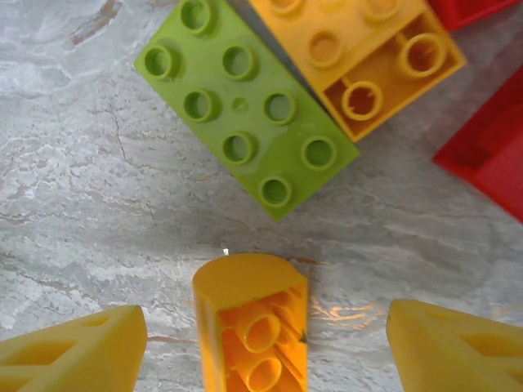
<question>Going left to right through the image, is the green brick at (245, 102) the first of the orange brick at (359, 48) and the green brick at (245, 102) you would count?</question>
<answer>yes</answer>
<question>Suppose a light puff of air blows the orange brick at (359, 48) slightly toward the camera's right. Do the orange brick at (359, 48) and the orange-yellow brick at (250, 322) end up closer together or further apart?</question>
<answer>further apart</answer>
